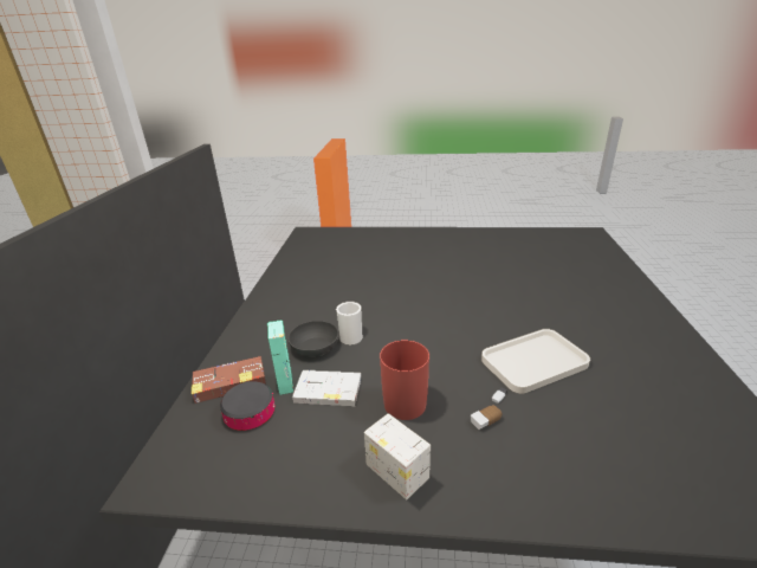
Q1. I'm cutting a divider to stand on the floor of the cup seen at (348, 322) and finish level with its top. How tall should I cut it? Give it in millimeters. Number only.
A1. 70

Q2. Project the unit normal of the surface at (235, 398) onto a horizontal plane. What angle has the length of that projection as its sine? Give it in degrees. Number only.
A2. 0

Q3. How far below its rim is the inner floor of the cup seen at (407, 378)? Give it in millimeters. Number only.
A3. 103

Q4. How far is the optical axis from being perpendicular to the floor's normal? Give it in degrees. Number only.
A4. 29

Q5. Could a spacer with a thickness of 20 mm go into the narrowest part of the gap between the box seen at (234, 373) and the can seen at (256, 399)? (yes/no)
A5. No.

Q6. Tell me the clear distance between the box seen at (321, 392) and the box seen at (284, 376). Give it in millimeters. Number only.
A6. 8

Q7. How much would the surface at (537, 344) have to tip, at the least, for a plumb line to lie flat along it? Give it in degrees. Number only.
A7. 88

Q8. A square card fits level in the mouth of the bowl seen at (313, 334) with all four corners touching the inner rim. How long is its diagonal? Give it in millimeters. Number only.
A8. 97

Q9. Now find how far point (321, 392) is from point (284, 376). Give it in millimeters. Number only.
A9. 69

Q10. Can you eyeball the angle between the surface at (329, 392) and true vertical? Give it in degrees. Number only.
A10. 89

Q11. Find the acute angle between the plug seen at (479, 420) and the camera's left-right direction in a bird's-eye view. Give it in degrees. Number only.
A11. 31

